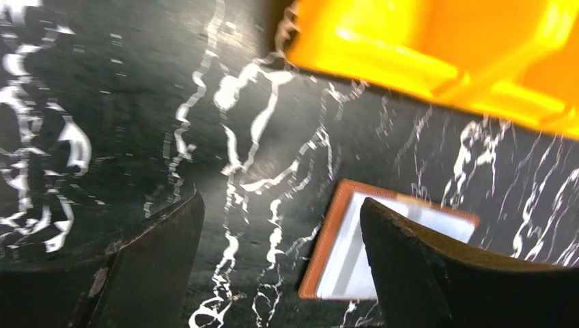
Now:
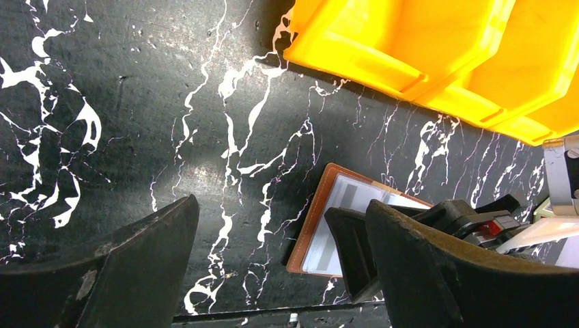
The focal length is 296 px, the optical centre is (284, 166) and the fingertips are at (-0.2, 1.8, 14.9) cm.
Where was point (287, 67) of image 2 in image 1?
[295, 71]
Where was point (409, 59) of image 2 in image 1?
[446, 55]
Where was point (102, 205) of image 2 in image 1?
[95, 228]
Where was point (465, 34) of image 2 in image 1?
[522, 21]
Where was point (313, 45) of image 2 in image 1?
[322, 45]
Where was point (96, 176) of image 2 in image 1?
[86, 198]
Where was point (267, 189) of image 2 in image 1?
[277, 206]
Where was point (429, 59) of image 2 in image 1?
[472, 54]
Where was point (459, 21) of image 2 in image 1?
[514, 6]
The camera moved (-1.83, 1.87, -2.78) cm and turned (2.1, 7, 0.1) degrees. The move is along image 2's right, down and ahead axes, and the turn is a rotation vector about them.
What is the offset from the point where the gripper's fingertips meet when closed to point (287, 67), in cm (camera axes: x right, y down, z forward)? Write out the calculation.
Same point in image 1: (295, 71)
Lens distortion: small
Corrected for the turn = (295, 71) rotated by (-2.1, -7, -0.1) degrees = (259, 83)
Parallax in x = 259 − 287 = -28 px
Pixels from centre = 259 − 284 = -25 px
Depth = (focal length × move right − pixels from centre × move ahead) / parallax = (296 × (-1.83) − (-25) × (-2.78)) / (-28) = (-541.68 − 69.5) / (-28) = -611.18 / (-28) = 21.8 cm
Right of the camera = (x − centre x) × depth / focal length = (287 − 284) × 21.8 / 296 = 0.2 cm
Down from the camera = (y − centre y) × depth / focal length = (67 − 166) × 21.8 / 296 = -7.3 cm
Offset = (right, down, depth) − fingertips = (0.2, -7.3, 21.8) − (-0.2, 1.8, 14.9) = (0.4, -9.1, 6.9) cm
Between the fingers? no
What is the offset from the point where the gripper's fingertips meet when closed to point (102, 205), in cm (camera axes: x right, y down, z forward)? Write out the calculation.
Same point in image 1: (95, 228)
Lens distortion: small
Corrected for the turn = (95, 228) rotated by (-2.1, -7, -0.1) degrees = (38, 246)
Parallax in x = 38 − 102 = -64 px
Pixels from centre = 38 − 284 = -246 px
Depth = (focal length × move right − pixels from centre × move ahead) / parallax = (296 × (-1.83) − (-246) × (-2.78)) / (-64) = (-541.68 − 683.88) / (-64) = -1225.56 / (-64) = 19.1 cm
Right of the camera = (x − centre x) × depth / focal length = (102 − 284) × 19.1 / 296 = -11.7 cm
Down from the camera = (y − centre y) × depth / focal length = (205 − 166) × 19.1 / 296 = 2.5 cm
Offset = (right, down, depth) − fingertips = (-11.7, 2.5, 19.1) − (-0.2, 1.8, 14.9) = (-11.5, 0.7, 4.2) cm
Between the fingers? no
